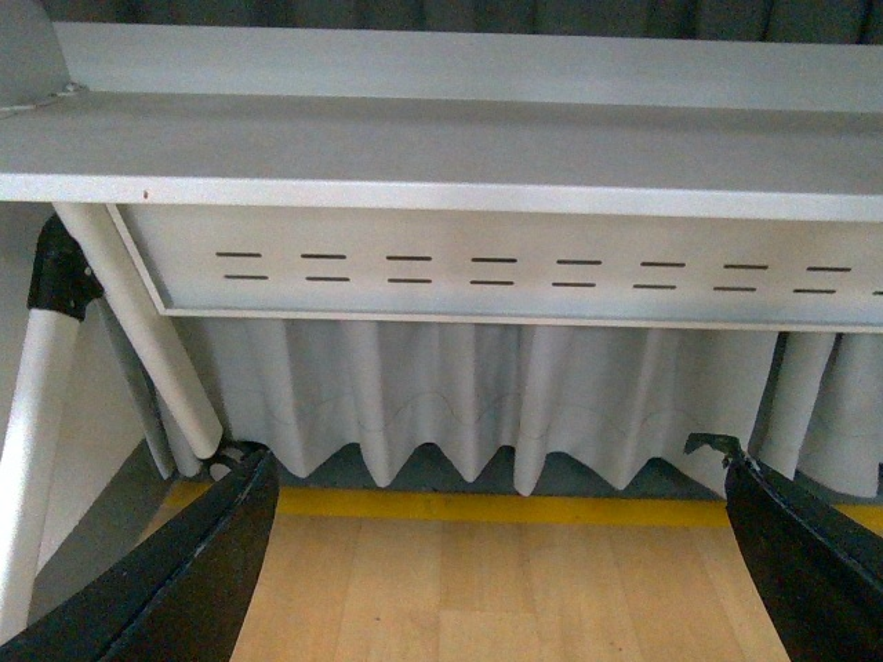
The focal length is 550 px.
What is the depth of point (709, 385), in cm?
73.9
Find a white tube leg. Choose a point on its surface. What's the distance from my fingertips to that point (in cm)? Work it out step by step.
Where the fingertips would meet: pixel (489, 454), depth ≈ 10.2 cm
White tube leg: pixel (152, 334), depth ≈ 61.3 cm
Ahead = object depth - fingertip depth = 61.3 - 10.2 = 51.1 cm
Right of the fingertips ≈ -33.2 cm
Down from the fingertips ≈ -2.6 cm
Distance = √(ahead² + right² + down²) = √(51.1² + (-33.2)² + (-2.6)²) = 61.0 cm
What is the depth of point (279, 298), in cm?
61.8
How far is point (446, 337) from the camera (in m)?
0.72
